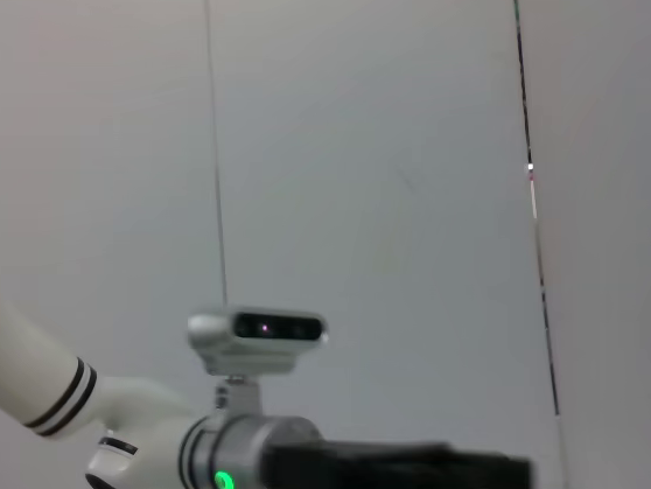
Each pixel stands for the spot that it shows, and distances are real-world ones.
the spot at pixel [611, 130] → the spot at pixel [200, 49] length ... 48.3 centimeters
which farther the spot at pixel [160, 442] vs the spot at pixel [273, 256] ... the spot at pixel [273, 256]
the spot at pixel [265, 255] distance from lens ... 83.9 centimeters
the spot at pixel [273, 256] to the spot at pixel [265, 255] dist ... 1.0 centimeters
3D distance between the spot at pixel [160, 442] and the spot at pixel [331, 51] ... 58.1 centimeters
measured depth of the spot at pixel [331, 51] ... 88.3 centimeters
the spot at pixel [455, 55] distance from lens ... 92.7 centimeters
